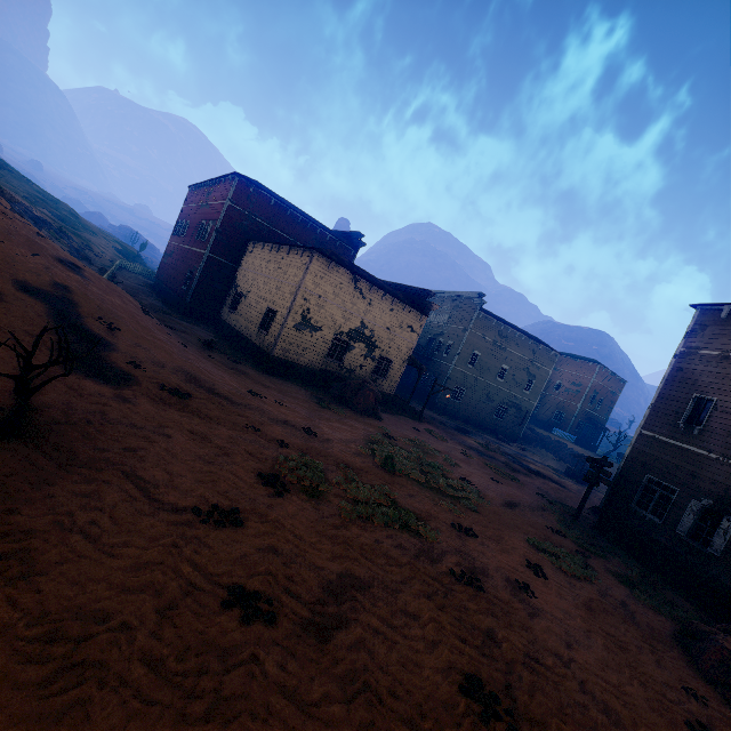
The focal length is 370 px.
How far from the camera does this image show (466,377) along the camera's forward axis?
37.6m

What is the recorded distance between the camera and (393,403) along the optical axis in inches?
1053

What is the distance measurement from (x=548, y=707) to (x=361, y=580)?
3075 millimetres

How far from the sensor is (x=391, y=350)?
2495 cm

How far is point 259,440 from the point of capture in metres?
10.2

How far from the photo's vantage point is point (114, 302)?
1458 cm

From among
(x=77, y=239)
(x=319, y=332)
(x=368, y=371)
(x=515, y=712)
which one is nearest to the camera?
(x=515, y=712)

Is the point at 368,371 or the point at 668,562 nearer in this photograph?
the point at 668,562

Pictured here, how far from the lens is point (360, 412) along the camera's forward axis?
2016 centimetres

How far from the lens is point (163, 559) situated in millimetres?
4840

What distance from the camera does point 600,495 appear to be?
28797 millimetres

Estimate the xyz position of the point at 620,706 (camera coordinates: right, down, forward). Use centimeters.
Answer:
(404, 539, 578)

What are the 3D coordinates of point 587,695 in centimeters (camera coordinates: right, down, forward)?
(348, 516, 572)

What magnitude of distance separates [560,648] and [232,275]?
1126 inches

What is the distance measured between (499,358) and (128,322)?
33.7m

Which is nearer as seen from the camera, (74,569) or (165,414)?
(74,569)

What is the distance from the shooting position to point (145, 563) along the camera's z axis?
15.3 ft

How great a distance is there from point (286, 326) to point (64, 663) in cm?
1735

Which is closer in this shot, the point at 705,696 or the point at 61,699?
the point at 61,699

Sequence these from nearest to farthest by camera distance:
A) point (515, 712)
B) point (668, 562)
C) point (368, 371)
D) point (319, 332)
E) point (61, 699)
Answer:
point (61, 699) < point (515, 712) < point (668, 562) < point (319, 332) < point (368, 371)

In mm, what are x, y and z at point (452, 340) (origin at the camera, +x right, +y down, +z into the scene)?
(9152, -2572, 38281)

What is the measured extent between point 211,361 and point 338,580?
13.2 m

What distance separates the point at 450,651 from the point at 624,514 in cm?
1452
